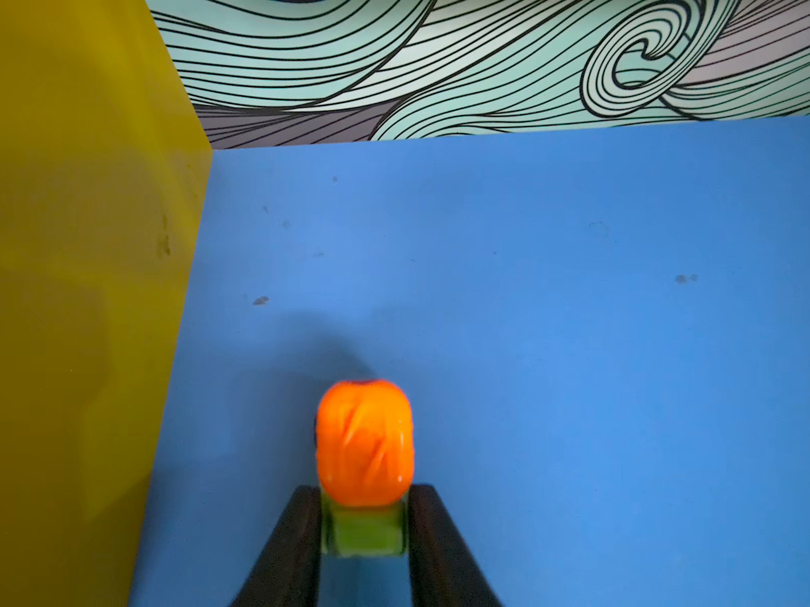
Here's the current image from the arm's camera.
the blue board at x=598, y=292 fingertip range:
12.6 cm
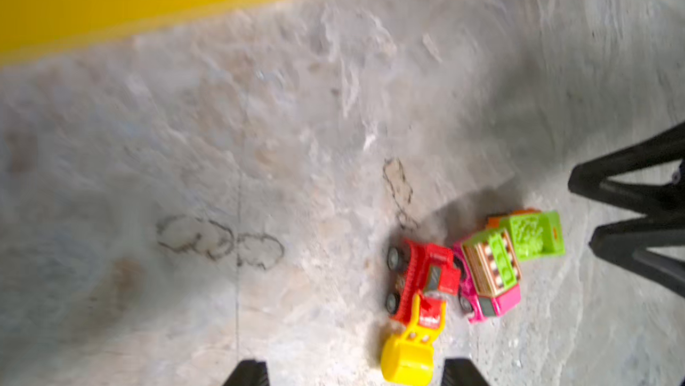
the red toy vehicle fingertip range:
9.9 cm
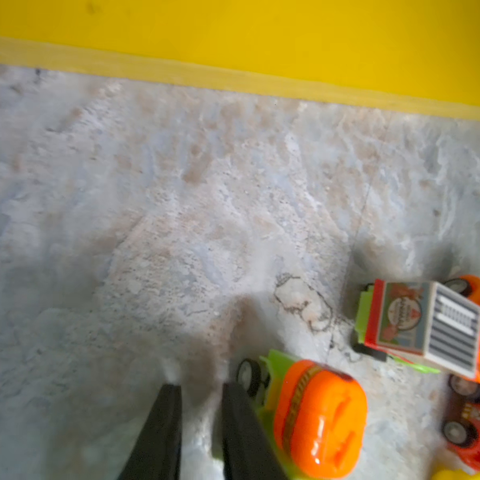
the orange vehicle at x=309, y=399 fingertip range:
3.6 cm
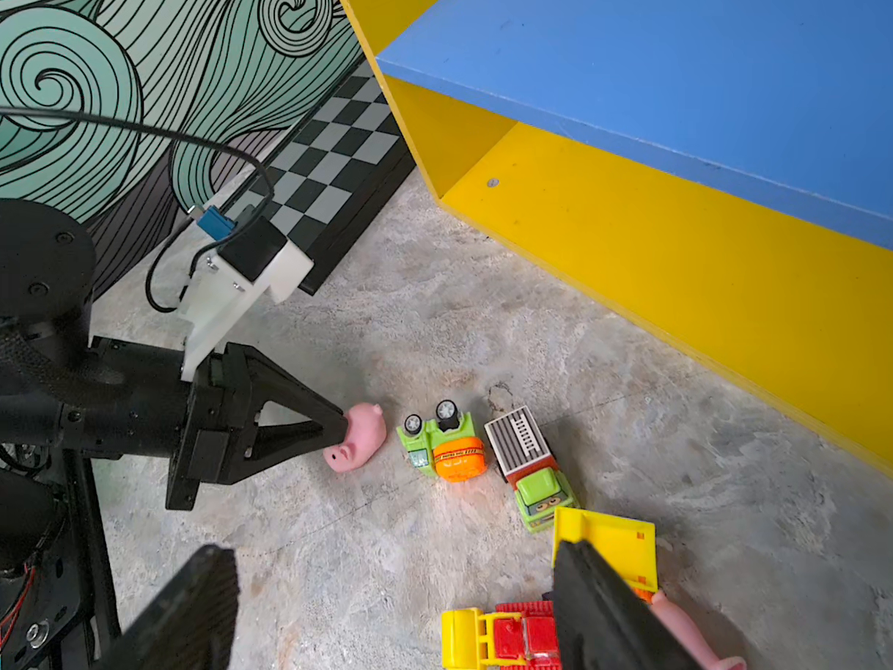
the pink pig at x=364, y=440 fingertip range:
22.6 cm
